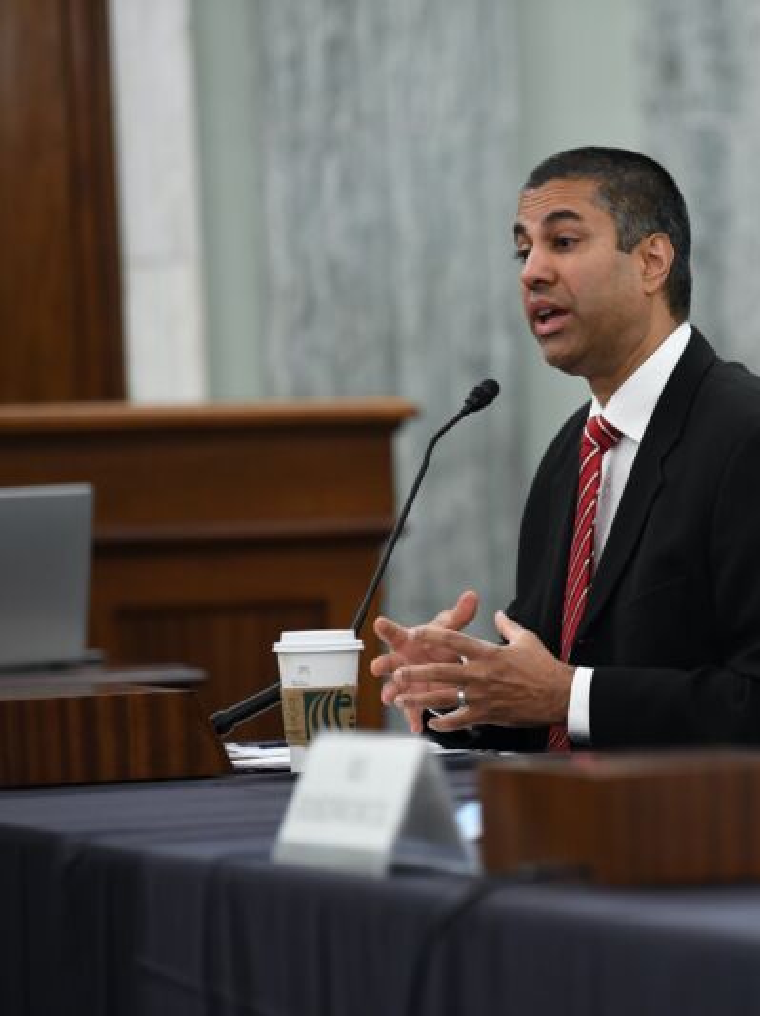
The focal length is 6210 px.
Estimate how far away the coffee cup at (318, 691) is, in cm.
521.3
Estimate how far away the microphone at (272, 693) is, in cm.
543.6
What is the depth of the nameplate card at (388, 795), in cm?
447.2
